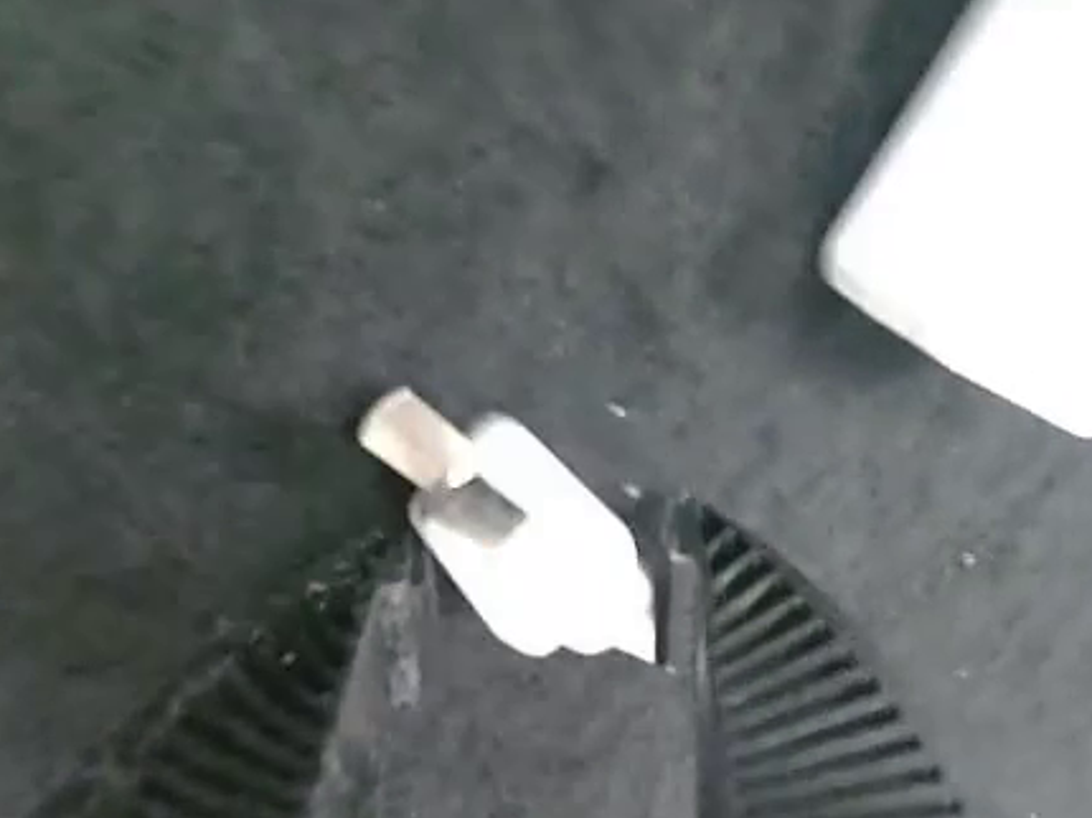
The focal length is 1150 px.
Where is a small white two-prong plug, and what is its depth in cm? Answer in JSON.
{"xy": [537, 537], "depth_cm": 11.5}
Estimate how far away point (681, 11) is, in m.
0.098
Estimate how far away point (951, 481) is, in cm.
14.4
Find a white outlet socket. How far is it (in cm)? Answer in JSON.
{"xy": [1088, 148], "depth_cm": 10.3}
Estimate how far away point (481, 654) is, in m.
0.130
